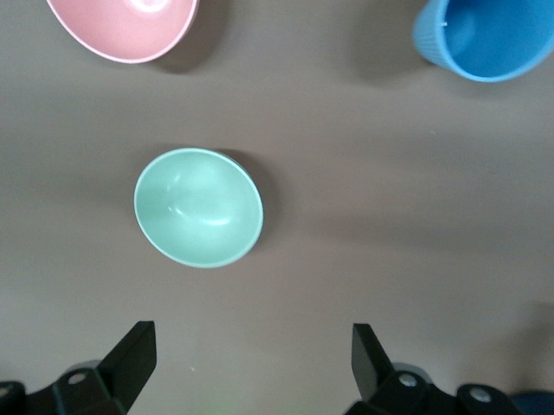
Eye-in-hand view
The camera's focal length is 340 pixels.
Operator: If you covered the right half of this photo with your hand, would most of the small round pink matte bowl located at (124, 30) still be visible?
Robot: yes
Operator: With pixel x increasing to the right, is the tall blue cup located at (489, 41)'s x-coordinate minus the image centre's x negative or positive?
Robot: positive
